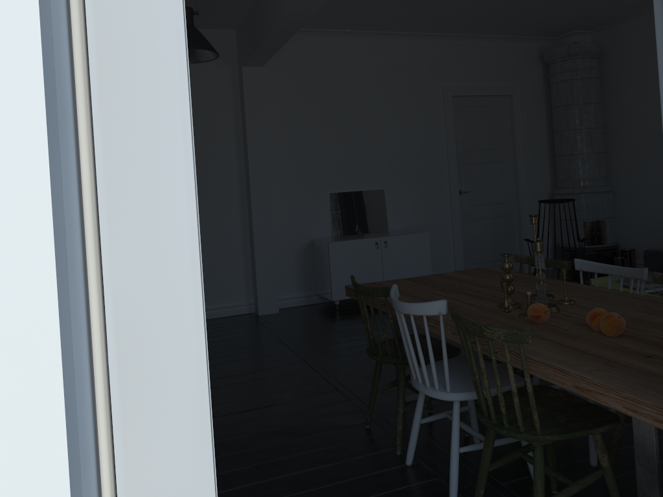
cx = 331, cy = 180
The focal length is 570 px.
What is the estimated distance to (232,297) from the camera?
20.2ft

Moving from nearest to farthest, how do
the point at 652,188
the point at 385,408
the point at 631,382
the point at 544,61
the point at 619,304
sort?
the point at 631,382 → the point at 619,304 → the point at 385,408 → the point at 652,188 → the point at 544,61

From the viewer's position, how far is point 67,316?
0.62 feet

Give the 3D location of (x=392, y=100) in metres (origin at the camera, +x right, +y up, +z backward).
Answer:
(0.74, 0.97, -6.90)

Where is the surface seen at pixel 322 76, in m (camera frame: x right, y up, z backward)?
(-0.11, 1.21, -6.59)

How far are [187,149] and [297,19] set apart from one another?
14.7 feet

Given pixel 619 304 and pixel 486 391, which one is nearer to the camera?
pixel 486 391

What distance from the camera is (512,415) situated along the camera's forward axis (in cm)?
210

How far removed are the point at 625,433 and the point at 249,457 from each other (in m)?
1.87

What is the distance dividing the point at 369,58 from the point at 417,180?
159 centimetres

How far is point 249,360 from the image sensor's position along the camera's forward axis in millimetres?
4488

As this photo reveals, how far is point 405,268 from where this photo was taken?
6.27 metres

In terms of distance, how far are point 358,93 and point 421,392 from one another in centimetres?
470

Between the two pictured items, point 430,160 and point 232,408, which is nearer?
point 232,408

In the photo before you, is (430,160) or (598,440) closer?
(598,440)

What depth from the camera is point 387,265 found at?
6.19 meters

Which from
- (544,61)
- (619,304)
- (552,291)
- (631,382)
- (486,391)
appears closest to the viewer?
(631,382)

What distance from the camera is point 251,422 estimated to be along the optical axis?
3.29 meters

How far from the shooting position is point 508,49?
752cm

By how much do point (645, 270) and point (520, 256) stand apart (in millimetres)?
895

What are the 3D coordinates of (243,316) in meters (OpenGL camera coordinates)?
(-0.94, -1.45, -6.09)

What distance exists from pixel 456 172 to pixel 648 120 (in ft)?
7.69

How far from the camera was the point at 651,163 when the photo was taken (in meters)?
6.84
